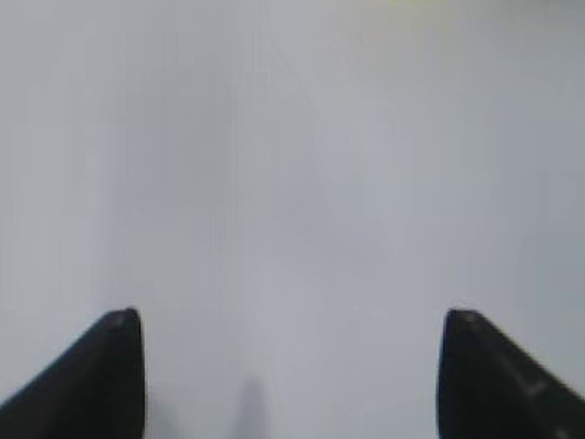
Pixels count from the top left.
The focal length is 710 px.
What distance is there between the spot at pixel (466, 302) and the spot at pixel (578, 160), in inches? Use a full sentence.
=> A string stretched from the spot at pixel (466, 302) to the spot at pixel (578, 160) would measure 3.9 inches.
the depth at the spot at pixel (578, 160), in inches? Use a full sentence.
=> The estimated depth of the spot at pixel (578, 160) from the camera is 13.8 inches.
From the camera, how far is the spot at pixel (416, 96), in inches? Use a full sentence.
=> Judging by eye, the spot at pixel (416, 96) is 14.9 inches from the camera.
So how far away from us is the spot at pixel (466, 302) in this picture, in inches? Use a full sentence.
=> The spot at pixel (466, 302) is at a depth of 12.3 inches.
